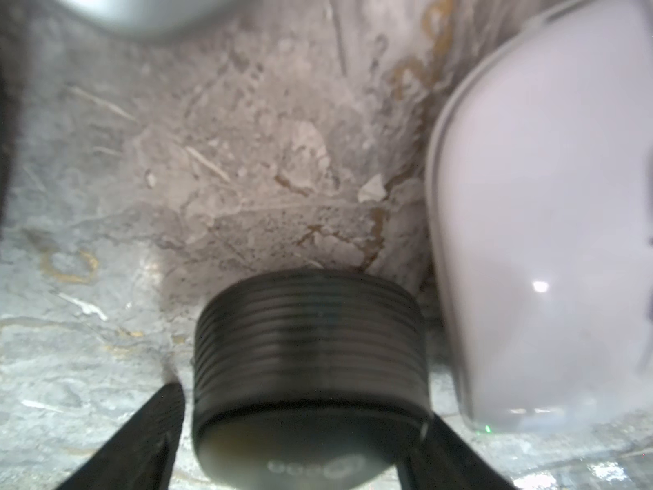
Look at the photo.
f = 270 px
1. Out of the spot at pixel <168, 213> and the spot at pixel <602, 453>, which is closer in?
The spot at pixel <168, 213>
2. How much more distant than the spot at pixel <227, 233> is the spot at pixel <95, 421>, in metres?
0.029 metres
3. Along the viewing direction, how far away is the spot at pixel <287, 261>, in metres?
0.070 metres
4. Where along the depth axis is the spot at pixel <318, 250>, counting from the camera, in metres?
0.070 metres
